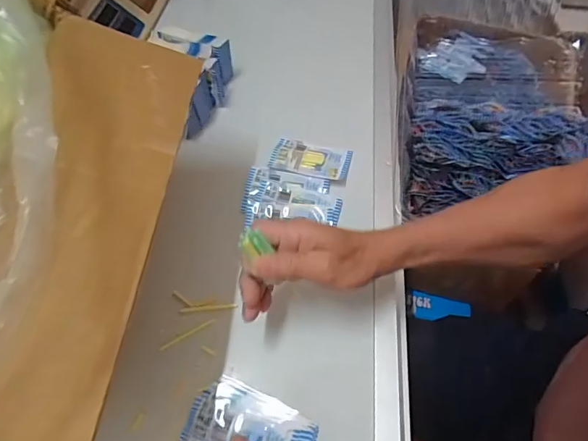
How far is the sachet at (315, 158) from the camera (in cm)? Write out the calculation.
Opposite edges: (271, 152), (349, 168)
Actual span ≈ 10.6 cm
Span in pixels = sqrt((349 - 271)^2 + (168 - 152)^2) = 80 px
Focal length ≈ 420 px
Distance = focal length * actual span / span in pixels = 420 * 10.6 / 80 = 55.6 cm
